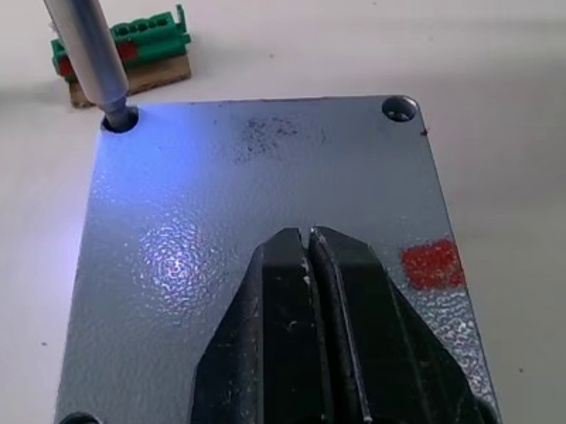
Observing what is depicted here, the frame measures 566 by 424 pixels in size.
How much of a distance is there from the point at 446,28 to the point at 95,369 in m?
0.18

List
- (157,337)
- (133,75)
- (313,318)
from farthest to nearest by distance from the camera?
(133,75) > (157,337) > (313,318)

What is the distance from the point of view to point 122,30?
19.6 cm

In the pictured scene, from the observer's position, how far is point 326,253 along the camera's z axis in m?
0.09

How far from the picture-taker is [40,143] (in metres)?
0.19

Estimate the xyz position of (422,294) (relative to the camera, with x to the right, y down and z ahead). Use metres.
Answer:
(0.024, 0.014, 0.097)

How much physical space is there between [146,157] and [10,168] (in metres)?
0.10

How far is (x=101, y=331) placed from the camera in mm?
95

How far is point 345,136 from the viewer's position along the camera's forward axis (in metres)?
0.12

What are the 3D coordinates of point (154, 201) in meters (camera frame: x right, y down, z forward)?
(-0.025, -0.002, 0.108)

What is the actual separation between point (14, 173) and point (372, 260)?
0.467ft

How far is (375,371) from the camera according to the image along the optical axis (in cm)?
6.3

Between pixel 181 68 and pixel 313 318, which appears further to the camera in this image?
pixel 181 68

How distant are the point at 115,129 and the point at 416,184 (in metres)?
0.06

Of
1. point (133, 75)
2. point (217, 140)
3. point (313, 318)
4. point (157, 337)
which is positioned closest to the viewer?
point (313, 318)

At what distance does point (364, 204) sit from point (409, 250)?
0.042 ft

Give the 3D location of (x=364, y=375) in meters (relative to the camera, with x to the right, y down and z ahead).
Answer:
(0.009, 0.018, 0.062)

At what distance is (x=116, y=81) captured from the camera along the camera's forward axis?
105mm

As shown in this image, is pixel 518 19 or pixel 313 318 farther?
pixel 518 19

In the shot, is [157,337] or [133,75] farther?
[133,75]

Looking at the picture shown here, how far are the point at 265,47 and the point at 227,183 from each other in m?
0.12

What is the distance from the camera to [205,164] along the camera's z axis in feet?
0.37

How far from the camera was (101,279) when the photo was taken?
0.10m
